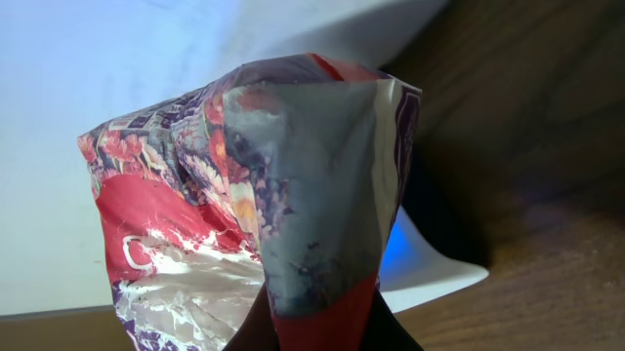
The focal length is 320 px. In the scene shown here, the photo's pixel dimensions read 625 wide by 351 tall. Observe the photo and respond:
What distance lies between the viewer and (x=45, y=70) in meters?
0.189

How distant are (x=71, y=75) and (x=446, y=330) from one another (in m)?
0.274

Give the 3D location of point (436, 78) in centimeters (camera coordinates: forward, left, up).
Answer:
(21.2, -8.5, 6.5)

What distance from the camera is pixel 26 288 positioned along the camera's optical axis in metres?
0.541

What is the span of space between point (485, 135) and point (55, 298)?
2.681ft

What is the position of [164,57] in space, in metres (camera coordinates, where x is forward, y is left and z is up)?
(0.194, 0.089, 0.072)

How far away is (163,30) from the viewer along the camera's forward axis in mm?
180

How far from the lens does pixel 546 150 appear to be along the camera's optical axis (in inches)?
6.05

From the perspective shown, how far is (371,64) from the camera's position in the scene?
24.4 centimetres

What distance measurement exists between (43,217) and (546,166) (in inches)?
17.64

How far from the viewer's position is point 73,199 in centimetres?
31.7

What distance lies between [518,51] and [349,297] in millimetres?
177

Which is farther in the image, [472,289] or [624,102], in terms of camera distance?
[472,289]

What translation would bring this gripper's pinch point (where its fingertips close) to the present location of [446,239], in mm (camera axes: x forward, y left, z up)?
(92, -81, -4)

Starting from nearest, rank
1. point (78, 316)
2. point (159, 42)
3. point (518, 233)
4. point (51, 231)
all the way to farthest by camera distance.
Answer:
point (518, 233), point (159, 42), point (51, 231), point (78, 316)

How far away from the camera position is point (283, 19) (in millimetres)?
189

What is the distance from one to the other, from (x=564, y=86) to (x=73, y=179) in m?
0.369

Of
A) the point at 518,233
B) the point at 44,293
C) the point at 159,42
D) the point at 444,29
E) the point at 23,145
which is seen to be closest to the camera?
the point at 518,233

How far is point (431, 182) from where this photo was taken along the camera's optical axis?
20.4 centimetres

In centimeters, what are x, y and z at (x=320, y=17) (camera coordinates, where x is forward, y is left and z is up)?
(19.3, -0.7, 9.6)

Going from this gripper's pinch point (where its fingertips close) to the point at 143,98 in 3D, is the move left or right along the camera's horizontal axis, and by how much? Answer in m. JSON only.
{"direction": "left", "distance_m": 0.116}

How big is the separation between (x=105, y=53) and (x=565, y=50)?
24.6 centimetres

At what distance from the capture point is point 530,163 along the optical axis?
15.9 centimetres

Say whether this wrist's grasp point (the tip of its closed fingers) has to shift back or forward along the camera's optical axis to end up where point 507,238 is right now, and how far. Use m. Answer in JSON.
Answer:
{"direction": "forward", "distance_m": 0.069}

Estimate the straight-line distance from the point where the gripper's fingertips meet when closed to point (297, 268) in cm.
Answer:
4.1

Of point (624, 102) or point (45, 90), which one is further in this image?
point (45, 90)

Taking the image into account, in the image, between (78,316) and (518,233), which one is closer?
(518,233)
